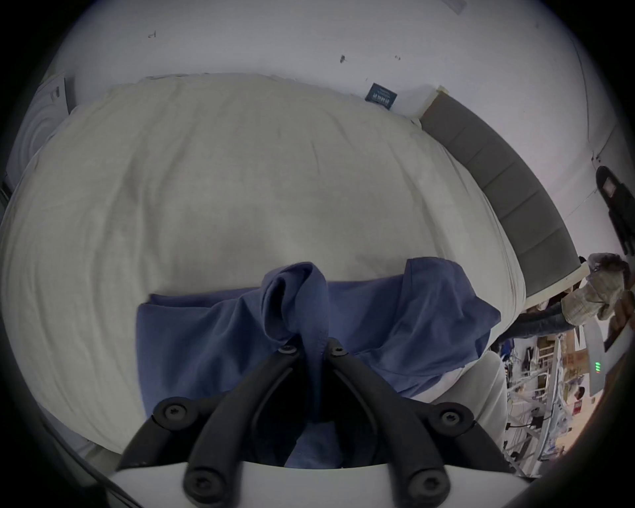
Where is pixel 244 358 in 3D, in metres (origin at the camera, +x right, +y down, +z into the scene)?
(-0.060, 0.084, 0.131)

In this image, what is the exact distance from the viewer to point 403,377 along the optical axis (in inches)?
6.51

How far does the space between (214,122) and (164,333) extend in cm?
35.4

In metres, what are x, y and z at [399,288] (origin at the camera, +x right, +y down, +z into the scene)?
(0.103, 0.042, 0.222)

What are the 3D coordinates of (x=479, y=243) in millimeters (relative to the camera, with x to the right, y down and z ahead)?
(463, -34, 411)

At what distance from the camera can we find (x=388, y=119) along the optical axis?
650mm

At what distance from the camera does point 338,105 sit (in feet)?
1.699

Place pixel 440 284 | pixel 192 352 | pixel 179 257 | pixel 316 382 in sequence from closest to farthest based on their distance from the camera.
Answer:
pixel 316 382 → pixel 192 352 → pixel 179 257 → pixel 440 284

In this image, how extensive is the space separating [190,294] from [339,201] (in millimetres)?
229

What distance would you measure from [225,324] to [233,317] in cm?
1.2

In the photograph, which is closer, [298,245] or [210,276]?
[210,276]

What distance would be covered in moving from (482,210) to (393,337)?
2.204 ft

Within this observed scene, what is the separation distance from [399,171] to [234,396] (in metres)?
0.482

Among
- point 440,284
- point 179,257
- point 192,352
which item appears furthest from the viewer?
point 440,284

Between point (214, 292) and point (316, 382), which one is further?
point (214, 292)

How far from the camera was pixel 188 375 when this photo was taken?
11.0cm

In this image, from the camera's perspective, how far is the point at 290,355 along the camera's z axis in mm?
82

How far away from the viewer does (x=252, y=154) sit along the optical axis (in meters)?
0.254

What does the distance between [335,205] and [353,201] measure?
3.7 centimetres

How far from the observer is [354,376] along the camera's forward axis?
6.5 centimetres

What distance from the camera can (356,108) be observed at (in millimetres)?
573

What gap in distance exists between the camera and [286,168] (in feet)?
0.870

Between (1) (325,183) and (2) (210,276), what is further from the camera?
(1) (325,183)
